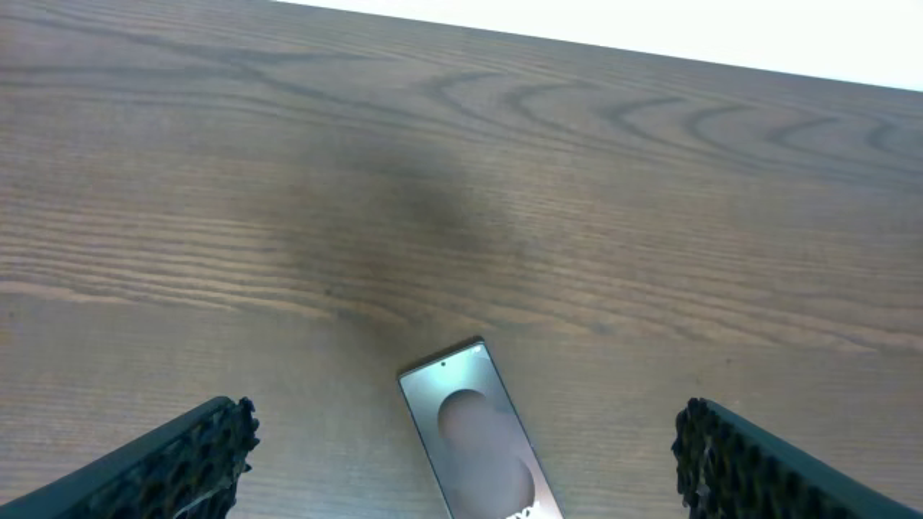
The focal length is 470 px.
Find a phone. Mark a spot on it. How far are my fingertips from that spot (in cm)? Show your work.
Where the fingertips would meet: at (460, 425), depth: about 9.5 cm
Phone: at (492, 480), depth: about 34.9 cm
Ahead = object depth - fingertip depth = 34.9 - 9.5 = 25.4 cm
Right of the fingertips: about 2.1 cm
Down from the fingertips: about 13.2 cm
Straight-line distance = sqrt(ahead^2 + right^2 + down^2) = sqrt(25.4^2 + 2.1^2 + 13.2^2) = 28.7 cm
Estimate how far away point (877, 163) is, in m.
0.545
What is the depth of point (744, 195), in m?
0.499
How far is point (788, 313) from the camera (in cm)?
44.9
